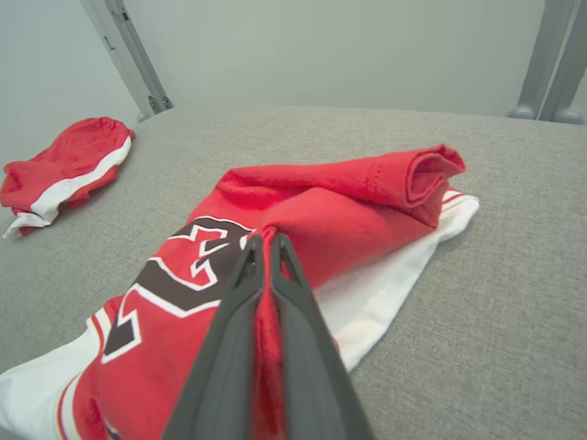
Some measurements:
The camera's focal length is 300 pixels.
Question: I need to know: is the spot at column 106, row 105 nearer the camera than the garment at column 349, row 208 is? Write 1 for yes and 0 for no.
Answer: 0

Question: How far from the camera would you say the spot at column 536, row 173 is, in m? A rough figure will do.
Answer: Approx. 0.24 metres

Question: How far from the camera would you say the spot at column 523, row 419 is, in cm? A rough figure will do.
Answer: Approx. 14 centimetres

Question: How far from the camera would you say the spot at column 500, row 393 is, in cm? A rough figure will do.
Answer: Approx. 15 centimetres

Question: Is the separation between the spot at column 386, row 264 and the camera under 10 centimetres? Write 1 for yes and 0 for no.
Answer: 0

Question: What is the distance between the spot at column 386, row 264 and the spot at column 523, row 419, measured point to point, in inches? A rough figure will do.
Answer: Approx. 4 inches

